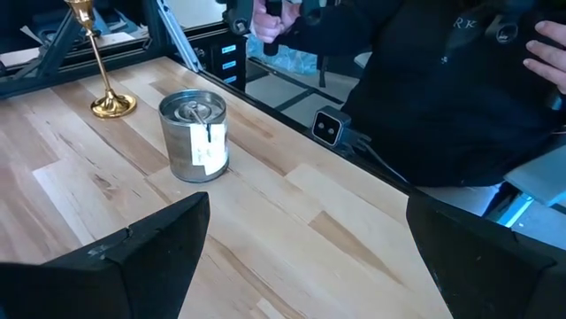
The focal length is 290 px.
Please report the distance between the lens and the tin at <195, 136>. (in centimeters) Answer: ~31.6cm
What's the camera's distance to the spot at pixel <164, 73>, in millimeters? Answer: ~582mm
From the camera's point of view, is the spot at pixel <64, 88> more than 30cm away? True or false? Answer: true
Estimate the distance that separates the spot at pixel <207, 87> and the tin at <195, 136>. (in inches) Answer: ~10.6in
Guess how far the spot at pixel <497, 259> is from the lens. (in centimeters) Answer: ~6.8cm
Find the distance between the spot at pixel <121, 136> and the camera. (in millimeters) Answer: ~423mm
